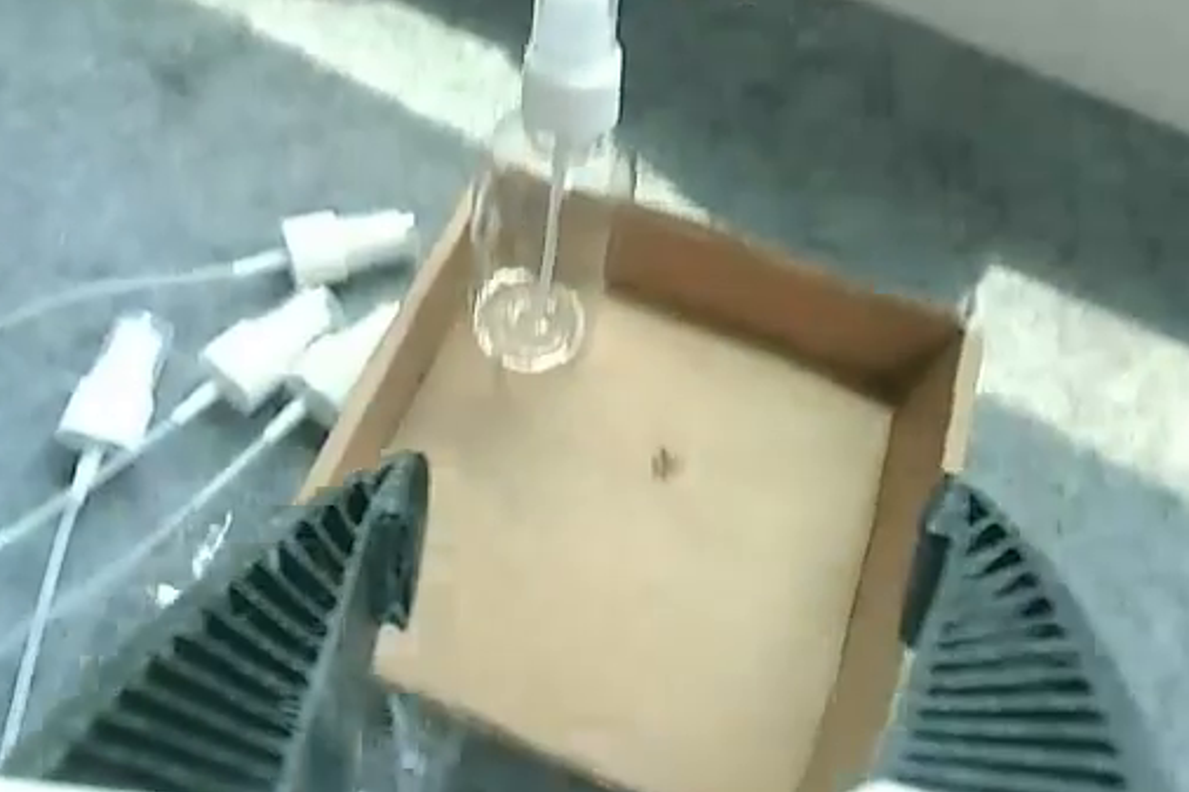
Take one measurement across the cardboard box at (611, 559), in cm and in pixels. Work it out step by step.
Actual size ≈ 15.1 cm
Edges: (543, 754), (725, 235)
Apparent size = √((725 − 543)² + (754 − 235)²) = 550 px
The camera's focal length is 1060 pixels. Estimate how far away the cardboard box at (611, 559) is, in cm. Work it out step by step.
Distance from the camera = focal length × actual size ÷ apparent size = 1060 × 15.1 ÷ 550 = 29.1 cm
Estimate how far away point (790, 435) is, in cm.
32.2
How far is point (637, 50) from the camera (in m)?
0.406
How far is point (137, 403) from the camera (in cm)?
29.5
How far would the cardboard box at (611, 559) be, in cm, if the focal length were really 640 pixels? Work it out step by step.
Distance from the camera = focal length × actual size ÷ apparent size = 640 × 15.1 ÷ 550 = 17.6 cm
